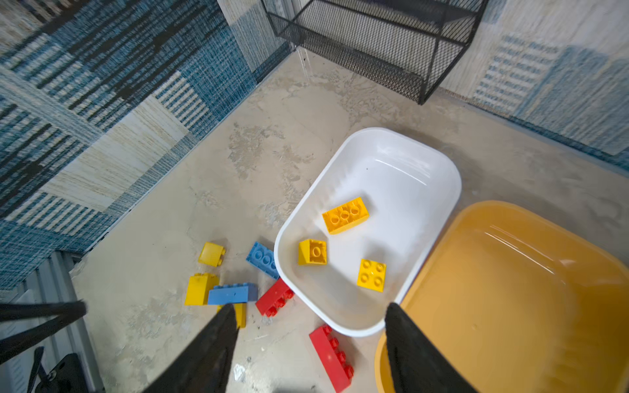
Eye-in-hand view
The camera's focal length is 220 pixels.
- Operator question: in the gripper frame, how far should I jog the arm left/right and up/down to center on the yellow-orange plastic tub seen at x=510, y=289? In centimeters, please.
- right by 24.4 cm and down by 13.0 cm
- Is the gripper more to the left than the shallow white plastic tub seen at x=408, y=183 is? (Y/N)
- Y
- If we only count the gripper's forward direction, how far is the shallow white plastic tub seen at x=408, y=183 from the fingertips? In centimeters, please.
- ~26.0 cm
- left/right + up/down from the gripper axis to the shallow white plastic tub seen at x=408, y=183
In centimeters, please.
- right by 15.3 cm and down by 5.4 cm
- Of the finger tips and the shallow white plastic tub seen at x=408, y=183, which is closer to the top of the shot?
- the shallow white plastic tub seen at x=408, y=183
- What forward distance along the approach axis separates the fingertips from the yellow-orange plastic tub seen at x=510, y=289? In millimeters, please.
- ~133 mm
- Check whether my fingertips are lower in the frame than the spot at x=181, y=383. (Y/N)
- N
